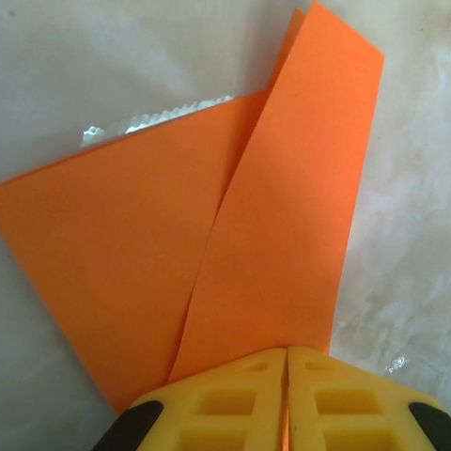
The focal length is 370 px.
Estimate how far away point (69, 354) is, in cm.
6.1
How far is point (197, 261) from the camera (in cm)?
7.0
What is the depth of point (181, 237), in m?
0.067
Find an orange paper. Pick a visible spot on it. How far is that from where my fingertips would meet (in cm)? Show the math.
Where the fingertips would meet: pixel (284, 363), depth ≈ 9.4 cm
Orange paper: pixel (265, 290), depth ≈ 8.0 cm
Ahead = object depth − fingertip depth = 8.0 − 9.4 = -1.4 cm
Right of the fingertips ≈ -0.4 cm
Down from the fingertips ≈ -2.1 cm
Total distance = √(ahead² + right² + down²) = √((-1.4)² + (-0.4)² + (-2.1)²) = 2.6 cm
